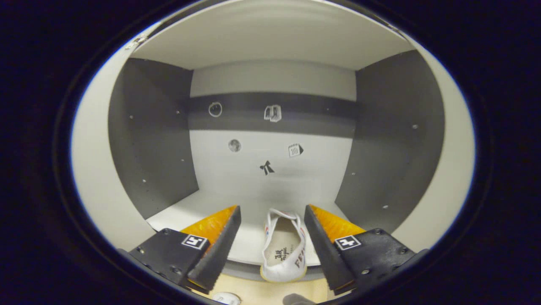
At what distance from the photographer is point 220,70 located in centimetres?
28.8

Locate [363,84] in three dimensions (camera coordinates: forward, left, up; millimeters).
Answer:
(223, -218, 193)

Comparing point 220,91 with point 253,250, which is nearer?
point 253,250

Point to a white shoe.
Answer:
[283,249]

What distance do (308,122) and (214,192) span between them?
0.37 meters

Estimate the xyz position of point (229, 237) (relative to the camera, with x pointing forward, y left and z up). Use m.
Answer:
(0.095, 0.037, -0.082)

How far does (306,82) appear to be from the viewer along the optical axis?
0.28 m

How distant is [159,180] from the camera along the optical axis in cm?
23.3

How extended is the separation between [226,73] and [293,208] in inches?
18.23

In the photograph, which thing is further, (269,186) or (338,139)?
(269,186)

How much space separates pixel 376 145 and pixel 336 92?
0.18 metres

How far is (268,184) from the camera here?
37.5 centimetres

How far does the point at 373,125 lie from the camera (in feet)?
0.69

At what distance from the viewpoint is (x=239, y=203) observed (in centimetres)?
35.7

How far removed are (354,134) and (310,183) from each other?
19.1cm

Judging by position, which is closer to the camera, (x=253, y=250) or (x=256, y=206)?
(x=253, y=250)

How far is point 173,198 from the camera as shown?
10.91 inches

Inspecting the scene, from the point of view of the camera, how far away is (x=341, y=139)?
317mm
